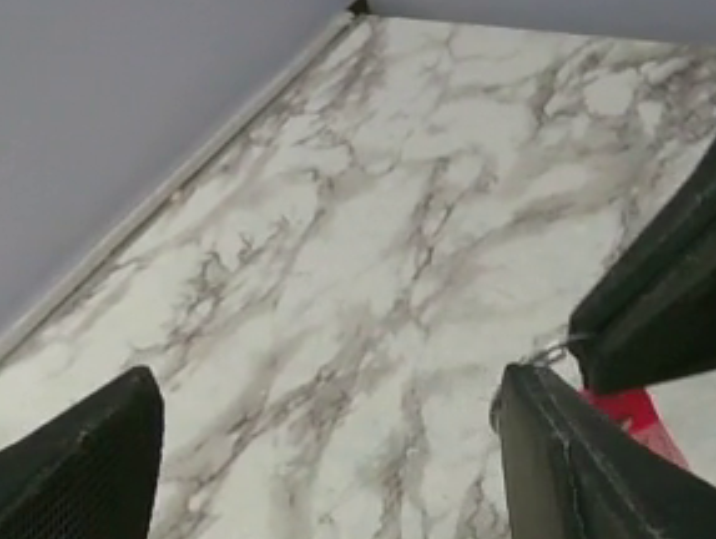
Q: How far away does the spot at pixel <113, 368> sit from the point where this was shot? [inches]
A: Close to 25.3in.
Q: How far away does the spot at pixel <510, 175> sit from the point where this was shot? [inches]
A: Close to 26.6in.
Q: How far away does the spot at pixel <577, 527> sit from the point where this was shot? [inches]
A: Close to 3.8in.
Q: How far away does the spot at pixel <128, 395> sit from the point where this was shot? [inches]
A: Close to 5.1in.
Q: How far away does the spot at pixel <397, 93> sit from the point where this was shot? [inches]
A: Close to 31.3in.
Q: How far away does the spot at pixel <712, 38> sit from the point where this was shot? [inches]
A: Close to 30.2in.
